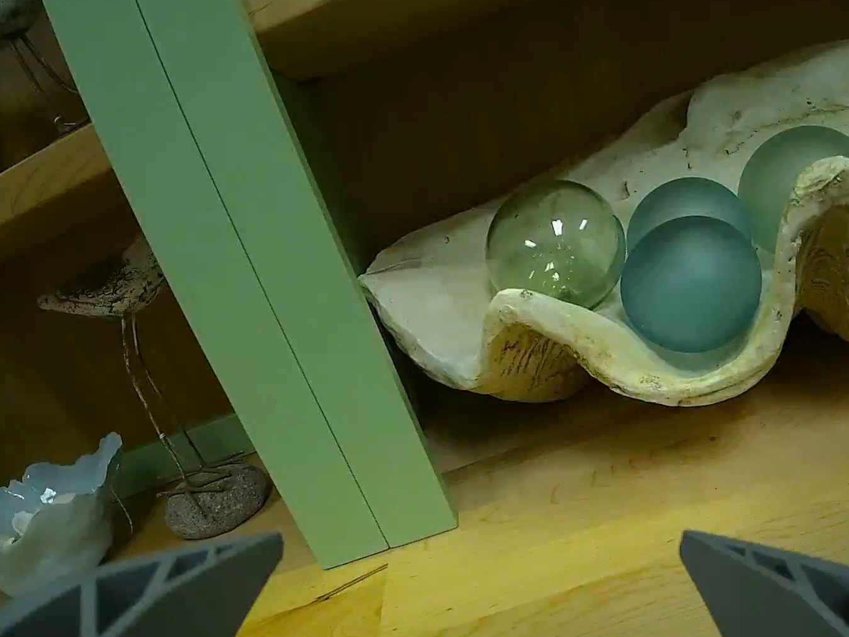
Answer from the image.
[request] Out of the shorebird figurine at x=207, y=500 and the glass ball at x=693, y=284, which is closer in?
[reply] the glass ball
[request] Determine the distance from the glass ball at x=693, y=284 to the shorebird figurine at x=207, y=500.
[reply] about 17.3 inches
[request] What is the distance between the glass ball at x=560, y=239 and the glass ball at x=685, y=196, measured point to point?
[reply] about 3.9 inches
